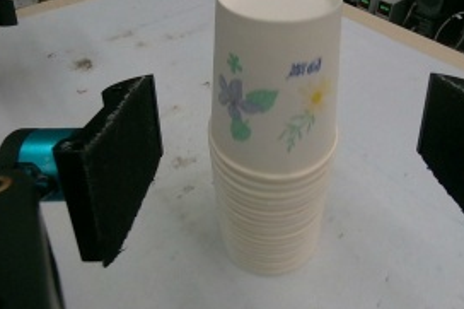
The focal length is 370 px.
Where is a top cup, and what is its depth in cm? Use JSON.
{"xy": [272, 127], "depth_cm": 16.4}
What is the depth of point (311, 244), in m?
0.251
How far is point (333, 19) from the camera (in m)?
0.144
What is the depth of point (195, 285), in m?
0.248
